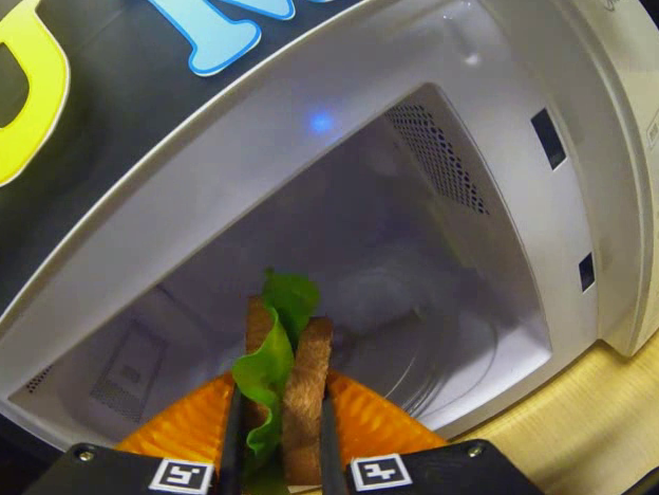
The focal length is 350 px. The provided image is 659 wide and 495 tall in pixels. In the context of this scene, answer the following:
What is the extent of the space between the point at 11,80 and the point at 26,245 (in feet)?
0.980

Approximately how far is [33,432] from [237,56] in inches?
18.36

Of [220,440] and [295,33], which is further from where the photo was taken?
[295,33]

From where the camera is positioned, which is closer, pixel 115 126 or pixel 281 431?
pixel 281 431

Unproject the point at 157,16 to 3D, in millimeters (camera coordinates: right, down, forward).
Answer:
(-213, -347, 305)

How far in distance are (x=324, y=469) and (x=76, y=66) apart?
21.00 inches

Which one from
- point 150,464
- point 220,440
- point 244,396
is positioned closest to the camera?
point 150,464

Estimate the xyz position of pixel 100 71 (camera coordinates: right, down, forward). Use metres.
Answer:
(-0.293, -0.264, 0.313)

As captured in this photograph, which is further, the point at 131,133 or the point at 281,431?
the point at 131,133

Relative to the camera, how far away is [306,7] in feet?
1.122

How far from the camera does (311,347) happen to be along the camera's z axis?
126 mm

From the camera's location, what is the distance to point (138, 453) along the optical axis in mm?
65

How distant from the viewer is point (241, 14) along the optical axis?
33.0cm

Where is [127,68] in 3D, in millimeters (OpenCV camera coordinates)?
(-253, -263, 321)

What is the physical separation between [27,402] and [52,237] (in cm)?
36.4

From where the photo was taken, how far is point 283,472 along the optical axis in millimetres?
93

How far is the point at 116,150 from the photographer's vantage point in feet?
1.163

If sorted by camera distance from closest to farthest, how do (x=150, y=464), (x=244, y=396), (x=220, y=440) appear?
(x=150, y=464)
(x=220, y=440)
(x=244, y=396)

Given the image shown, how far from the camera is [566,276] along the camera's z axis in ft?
0.414

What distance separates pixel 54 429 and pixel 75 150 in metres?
0.394

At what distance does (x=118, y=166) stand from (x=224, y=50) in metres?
0.220

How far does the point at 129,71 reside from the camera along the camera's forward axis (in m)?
0.324

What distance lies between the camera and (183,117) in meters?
0.361
